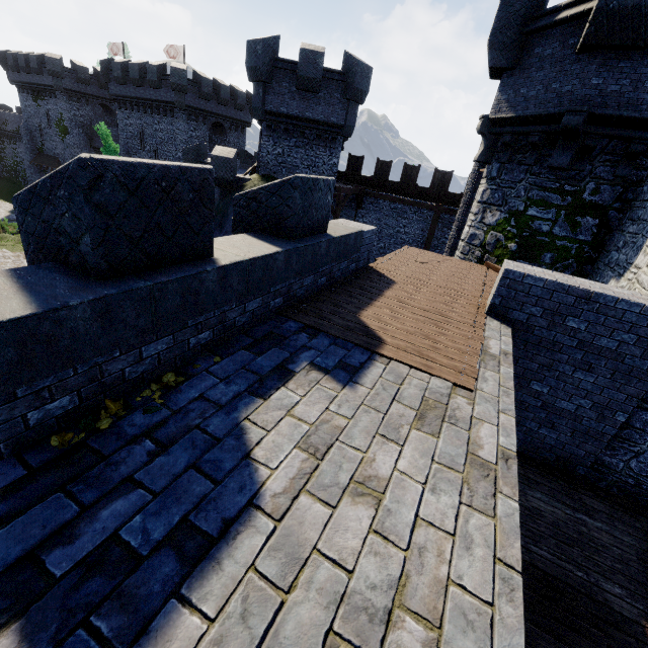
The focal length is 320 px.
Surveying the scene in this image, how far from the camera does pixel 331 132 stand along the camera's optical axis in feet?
65.1

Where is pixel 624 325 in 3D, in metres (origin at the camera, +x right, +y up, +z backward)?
(5.33, -0.03, -5.75)

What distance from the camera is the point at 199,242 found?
3629mm

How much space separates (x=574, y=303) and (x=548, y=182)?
5622 mm

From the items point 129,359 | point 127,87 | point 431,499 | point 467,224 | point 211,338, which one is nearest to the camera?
point 431,499

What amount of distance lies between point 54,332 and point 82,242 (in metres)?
0.83

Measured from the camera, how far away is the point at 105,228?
2.69 metres

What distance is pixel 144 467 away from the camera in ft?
8.07

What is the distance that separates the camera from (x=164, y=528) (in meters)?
2.11

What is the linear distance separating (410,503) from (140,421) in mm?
2379

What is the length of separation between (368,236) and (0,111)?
239 feet

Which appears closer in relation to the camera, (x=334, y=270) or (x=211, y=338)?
(x=211, y=338)

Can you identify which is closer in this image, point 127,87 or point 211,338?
point 211,338

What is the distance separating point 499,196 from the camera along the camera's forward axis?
36.5ft

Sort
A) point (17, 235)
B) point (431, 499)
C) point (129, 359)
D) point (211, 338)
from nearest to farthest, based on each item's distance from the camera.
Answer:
point (431, 499) → point (129, 359) → point (211, 338) → point (17, 235)

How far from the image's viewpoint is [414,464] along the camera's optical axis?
2.93 m

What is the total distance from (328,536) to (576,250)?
11.2 meters

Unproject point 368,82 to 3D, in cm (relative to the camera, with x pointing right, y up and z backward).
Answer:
(254, 1393, -1869)

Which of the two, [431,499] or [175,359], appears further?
[175,359]

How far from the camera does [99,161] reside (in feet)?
8.16

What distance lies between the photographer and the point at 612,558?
5.46 meters

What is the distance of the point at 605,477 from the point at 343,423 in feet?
23.4

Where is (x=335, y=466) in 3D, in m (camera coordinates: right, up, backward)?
(0.10, -1.21, -2.76)
